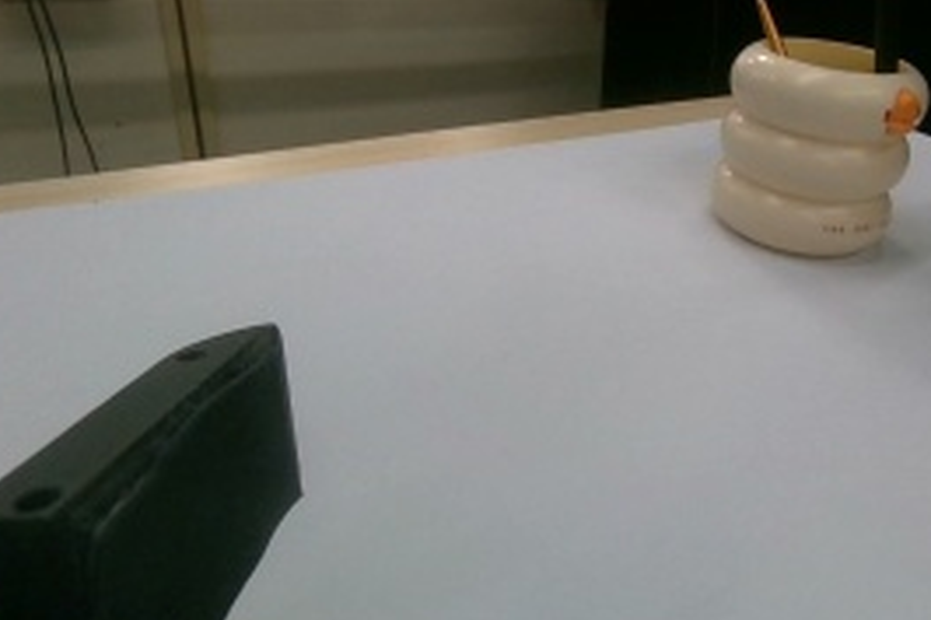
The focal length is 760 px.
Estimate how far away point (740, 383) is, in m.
0.30
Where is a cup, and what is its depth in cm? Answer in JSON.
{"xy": [820, 117], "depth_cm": 36.9}
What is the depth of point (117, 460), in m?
0.06
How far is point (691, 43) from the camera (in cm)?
153.2
